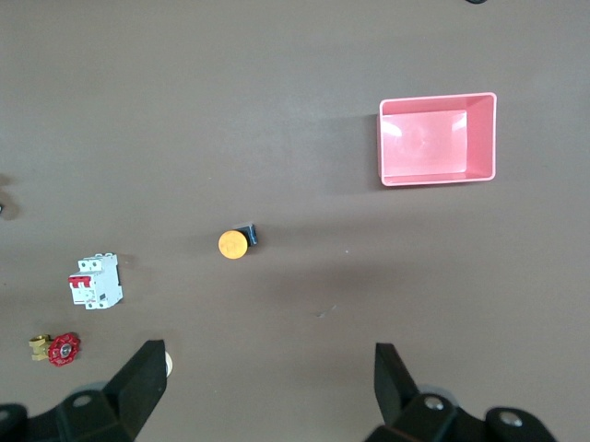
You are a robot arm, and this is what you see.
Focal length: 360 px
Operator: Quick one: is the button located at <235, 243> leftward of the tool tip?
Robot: Yes
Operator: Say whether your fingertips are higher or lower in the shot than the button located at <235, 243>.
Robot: Lower
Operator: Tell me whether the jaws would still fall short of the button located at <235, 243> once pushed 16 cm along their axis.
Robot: Yes
